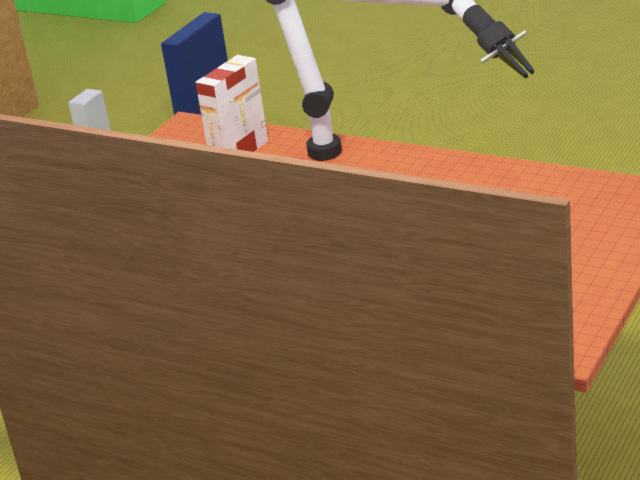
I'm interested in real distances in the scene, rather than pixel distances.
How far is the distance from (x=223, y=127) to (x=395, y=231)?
0.98 metres

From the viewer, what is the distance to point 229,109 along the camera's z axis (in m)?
3.21

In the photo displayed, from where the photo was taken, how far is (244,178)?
2428 millimetres

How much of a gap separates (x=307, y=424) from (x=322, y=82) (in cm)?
87.5

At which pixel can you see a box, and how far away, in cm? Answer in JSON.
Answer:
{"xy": [233, 105], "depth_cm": 322.3}

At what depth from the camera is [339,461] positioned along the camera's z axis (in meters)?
2.69

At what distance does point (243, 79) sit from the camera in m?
3.23

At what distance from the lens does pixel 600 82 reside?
4883mm

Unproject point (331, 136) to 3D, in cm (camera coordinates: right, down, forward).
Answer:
(2.7, -24.1, 324.4)

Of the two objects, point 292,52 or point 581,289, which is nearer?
point 581,289

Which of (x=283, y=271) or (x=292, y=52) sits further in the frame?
(x=292, y=52)

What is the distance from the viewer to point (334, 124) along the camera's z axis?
15.881ft

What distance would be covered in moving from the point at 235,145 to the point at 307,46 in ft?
0.99

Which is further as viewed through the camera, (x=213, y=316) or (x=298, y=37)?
(x=298, y=37)

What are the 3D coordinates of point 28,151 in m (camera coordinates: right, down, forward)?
(-0.556, -0.169, 2.658)

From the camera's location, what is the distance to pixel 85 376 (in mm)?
2933

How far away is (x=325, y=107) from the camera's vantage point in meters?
3.17

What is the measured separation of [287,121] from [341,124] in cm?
20.2
